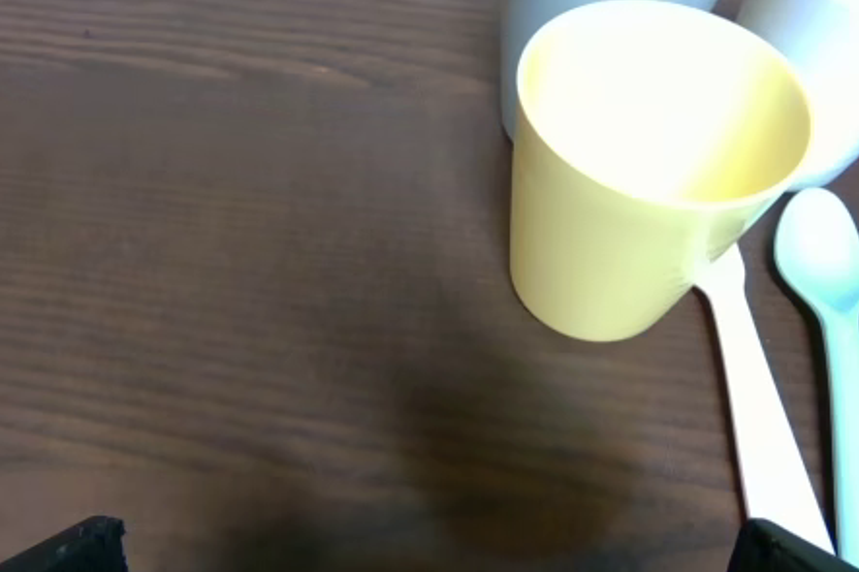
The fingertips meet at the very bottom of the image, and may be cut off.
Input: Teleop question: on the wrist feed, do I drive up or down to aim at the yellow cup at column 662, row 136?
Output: Head up to aim at the yellow cup at column 662, row 136.
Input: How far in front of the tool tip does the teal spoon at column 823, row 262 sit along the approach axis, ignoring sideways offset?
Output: Estimated 14.5 centimeters.
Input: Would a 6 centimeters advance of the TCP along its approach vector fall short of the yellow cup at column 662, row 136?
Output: Yes
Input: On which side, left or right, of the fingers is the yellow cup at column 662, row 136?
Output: Right, I think.
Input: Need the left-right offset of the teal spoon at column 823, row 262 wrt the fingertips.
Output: Should be 14.8 centimeters to the right.
